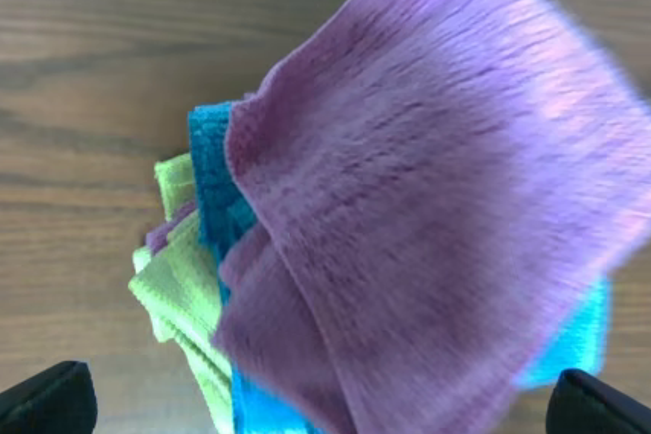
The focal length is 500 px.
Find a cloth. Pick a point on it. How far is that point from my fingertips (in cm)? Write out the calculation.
Where the fingertips would meet: at (313, 390), depth: about 9.5 cm
Cloth: at (461, 168), depth: about 13.7 cm
Ahead = object depth - fingertip depth = 13.7 - 9.5 = 4.2 cm
Right of the fingertips: about 4.0 cm
Down from the fingertips: about -4.7 cm
Straight-line distance = sqrt(ahead^2 + right^2 + down^2) = sqrt(4.2^2 + 4.0^2 + (-4.7)^2) = 7.5 cm
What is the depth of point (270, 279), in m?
0.133
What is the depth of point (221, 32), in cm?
28.4
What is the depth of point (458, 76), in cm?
14.2
